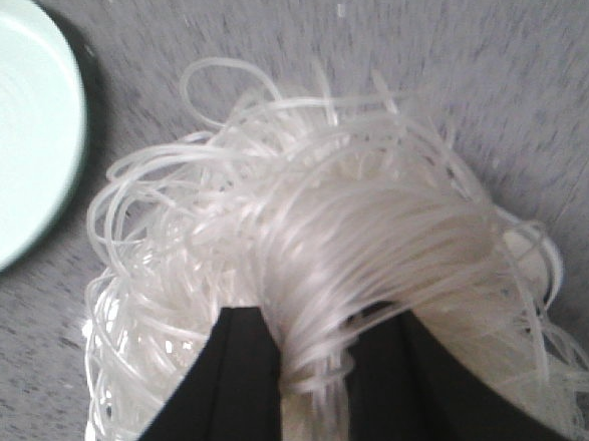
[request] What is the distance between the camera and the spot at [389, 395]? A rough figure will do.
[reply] 8 cm
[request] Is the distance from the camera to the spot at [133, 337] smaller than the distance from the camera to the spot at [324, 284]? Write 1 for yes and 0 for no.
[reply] 0
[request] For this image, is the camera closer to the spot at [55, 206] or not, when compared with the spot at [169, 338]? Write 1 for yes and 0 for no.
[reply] 0
